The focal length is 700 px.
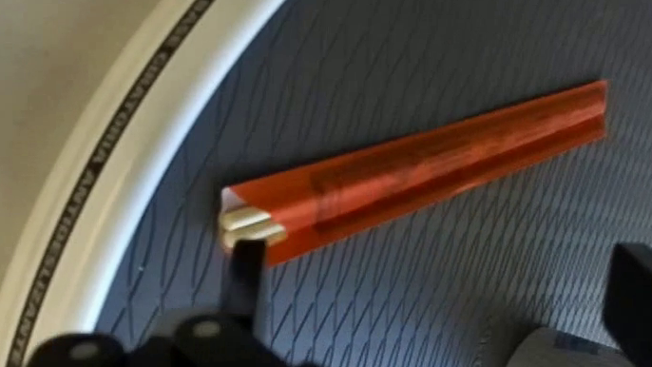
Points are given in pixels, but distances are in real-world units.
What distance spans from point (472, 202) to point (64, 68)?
17.8 centimetres

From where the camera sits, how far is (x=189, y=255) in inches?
7.48

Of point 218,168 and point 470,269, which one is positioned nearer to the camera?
point 218,168

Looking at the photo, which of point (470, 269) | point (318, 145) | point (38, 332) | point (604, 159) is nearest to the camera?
point (38, 332)

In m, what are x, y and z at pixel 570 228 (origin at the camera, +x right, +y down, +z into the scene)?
(0.126, 0.023, 0.362)

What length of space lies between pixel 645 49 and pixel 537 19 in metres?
0.11

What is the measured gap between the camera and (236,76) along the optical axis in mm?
184

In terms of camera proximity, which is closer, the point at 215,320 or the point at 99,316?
the point at 215,320

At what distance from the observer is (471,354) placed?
32.9 centimetres

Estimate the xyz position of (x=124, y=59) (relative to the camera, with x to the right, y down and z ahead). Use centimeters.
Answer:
(-4.9, -3.0, 17.1)

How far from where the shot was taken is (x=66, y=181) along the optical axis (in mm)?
164

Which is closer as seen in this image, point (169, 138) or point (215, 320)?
point (215, 320)

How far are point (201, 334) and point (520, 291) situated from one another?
259 millimetres

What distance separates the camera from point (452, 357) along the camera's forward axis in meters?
0.32

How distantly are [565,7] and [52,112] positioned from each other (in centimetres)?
21.6

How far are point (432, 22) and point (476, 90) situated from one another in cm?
4.2

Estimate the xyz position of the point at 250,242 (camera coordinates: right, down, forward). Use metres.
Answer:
(-0.017, 0.013, 0.152)

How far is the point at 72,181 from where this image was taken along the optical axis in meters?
0.16

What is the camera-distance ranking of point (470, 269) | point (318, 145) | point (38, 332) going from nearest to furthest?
1. point (38, 332)
2. point (318, 145)
3. point (470, 269)

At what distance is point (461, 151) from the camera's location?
0.27 meters

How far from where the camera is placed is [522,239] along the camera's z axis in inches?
12.99

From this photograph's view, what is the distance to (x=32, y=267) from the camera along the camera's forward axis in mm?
161
